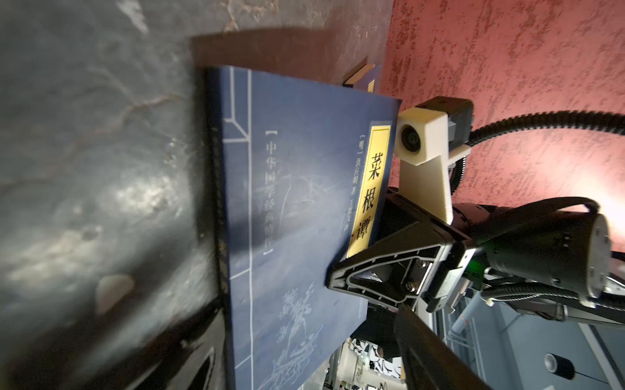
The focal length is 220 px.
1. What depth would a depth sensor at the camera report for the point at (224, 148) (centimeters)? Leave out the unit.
6.8
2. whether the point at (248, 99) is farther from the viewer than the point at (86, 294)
yes
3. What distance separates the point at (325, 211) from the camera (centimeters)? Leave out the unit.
12.1
